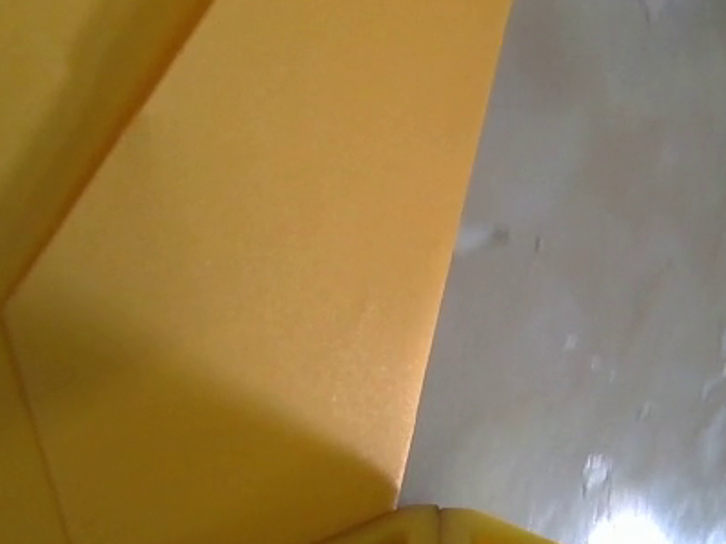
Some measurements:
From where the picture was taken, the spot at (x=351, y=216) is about 7.3 cm away.
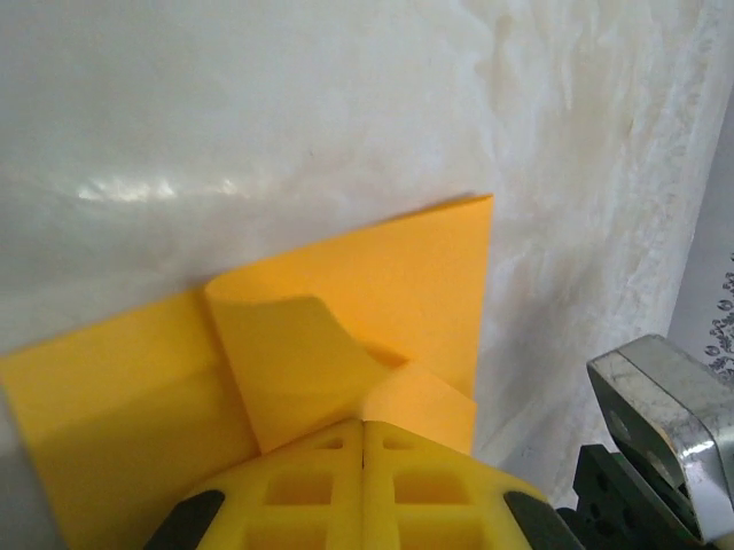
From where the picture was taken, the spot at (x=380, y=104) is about 8.0 cm away.
